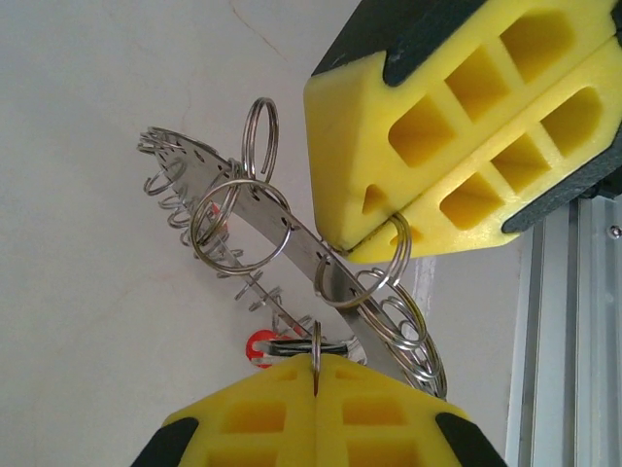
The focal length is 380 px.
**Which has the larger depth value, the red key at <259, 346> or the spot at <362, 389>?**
The red key at <259, 346>

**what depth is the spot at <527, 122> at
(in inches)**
Roughly 2.8 in

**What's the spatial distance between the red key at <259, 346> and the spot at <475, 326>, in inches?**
Roughly 5.8 in

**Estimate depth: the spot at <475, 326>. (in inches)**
Roughly 10.2 in

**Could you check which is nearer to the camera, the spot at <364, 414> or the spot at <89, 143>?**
The spot at <364, 414>

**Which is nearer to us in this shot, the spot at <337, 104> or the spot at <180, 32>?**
The spot at <337, 104>

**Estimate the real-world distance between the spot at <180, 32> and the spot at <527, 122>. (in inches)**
Roughly 11.9 in

